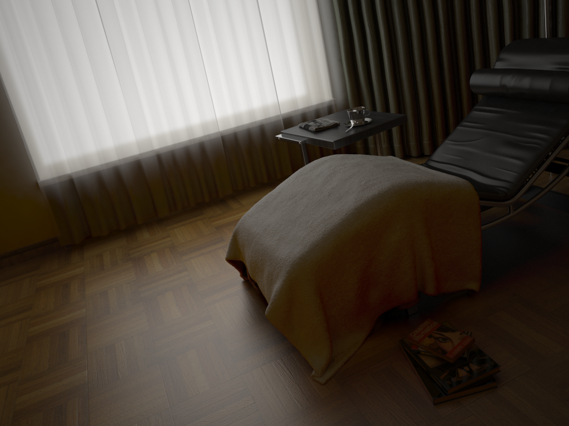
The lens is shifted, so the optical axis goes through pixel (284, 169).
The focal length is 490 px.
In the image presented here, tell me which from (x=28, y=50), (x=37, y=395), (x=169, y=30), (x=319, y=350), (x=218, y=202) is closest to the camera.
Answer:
(x=319, y=350)

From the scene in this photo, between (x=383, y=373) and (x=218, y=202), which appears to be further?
(x=218, y=202)

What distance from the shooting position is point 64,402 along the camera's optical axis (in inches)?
69.6

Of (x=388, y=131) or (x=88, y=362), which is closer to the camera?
(x=88, y=362)

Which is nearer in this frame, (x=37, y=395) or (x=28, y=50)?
(x=37, y=395)

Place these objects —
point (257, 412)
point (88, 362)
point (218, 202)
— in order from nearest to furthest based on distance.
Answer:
point (257, 412), point (88, 362), point (218, 202)

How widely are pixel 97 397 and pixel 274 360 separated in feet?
2.13

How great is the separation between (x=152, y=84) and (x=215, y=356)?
1866 mm

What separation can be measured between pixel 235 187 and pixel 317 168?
1466mm

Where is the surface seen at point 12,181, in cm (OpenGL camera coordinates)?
(-166, -7, -299)

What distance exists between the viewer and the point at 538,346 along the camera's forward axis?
5.16 ft

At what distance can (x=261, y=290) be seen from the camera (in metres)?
1.85

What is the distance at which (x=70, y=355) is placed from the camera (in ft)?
6.69

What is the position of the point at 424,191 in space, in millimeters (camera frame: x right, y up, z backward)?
(504, -82, -1764)

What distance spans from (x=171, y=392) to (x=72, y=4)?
87.2 inches

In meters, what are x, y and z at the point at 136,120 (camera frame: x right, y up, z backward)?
(-0.93, 0.30, -3.09)

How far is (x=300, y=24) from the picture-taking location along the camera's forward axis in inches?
134

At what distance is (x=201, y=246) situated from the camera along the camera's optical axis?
280cm

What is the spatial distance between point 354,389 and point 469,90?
2.37 meters

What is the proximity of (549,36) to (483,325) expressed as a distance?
1.64 m

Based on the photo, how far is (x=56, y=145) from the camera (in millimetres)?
2985

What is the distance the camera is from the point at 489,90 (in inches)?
93.0

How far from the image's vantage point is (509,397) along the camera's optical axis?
4.62 ft
